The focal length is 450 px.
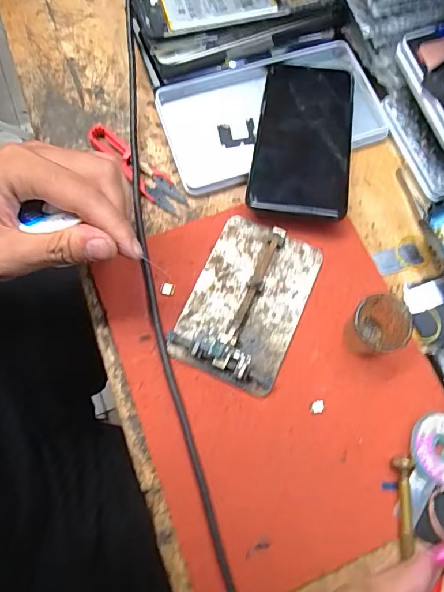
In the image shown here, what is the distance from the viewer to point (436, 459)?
0.298 metres

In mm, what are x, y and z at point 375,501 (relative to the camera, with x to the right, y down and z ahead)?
(102, 135, 308)

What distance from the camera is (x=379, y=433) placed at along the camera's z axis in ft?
1.035

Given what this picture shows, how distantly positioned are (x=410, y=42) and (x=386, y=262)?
6.79 inches

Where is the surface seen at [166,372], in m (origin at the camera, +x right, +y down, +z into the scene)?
(-0.039, 0.053, 0.324)

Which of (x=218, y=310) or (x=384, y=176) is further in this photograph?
(x=384, y=176)

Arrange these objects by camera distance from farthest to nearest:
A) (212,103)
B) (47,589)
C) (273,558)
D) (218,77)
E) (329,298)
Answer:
1. (212,103)
2. (47,589)
3. (218,77)
4. (329,298)
5. (273,558)

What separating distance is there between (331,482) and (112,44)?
0.404 m

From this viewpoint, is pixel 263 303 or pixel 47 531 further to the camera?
pixel 47 531

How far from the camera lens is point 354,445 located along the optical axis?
12.38 inches

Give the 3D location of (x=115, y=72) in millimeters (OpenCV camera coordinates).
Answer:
(-96, -200, 385)

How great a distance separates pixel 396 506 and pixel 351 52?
14.35 inches

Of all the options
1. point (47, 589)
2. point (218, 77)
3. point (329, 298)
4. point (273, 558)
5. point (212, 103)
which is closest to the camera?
point (273, 558)

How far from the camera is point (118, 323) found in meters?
0.333

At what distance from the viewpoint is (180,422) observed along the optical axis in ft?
1.046

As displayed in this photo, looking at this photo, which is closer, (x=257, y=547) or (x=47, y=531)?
(x=257, y=547)

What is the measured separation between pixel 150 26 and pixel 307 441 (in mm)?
342

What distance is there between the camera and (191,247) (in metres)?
0.345

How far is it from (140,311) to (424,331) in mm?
212

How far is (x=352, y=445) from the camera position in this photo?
1.033 feet

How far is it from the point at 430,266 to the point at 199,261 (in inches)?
7.18

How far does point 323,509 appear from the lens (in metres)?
0.308

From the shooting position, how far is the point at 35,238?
0.253m
